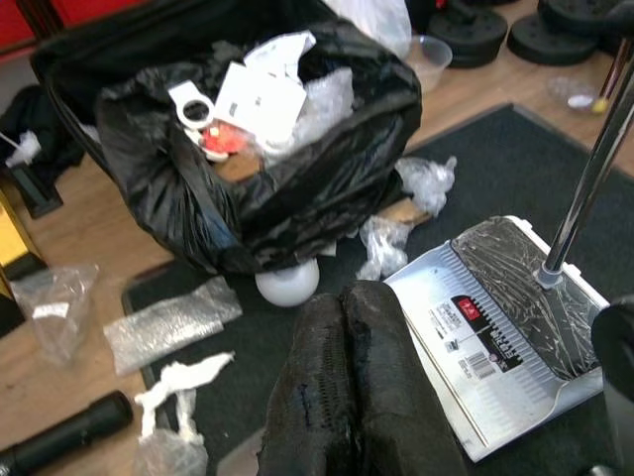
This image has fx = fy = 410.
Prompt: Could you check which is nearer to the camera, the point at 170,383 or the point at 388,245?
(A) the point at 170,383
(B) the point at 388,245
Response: (A) the point at 170,383

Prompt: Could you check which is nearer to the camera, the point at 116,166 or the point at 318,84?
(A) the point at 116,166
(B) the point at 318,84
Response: (A) the point at 116,166

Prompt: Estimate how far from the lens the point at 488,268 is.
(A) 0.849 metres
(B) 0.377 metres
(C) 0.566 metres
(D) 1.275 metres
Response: (C) 0.566 metres

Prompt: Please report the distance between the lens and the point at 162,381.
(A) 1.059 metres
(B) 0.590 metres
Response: (B) 0.590 metres

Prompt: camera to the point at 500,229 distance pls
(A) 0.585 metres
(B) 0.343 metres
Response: (A) 0.585 metres

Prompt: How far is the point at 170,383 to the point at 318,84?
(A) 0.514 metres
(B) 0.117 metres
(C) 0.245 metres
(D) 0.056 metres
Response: (A) 0.514 metres

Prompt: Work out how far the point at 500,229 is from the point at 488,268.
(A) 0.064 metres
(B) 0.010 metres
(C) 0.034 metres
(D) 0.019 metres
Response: (A) 0.064 metres

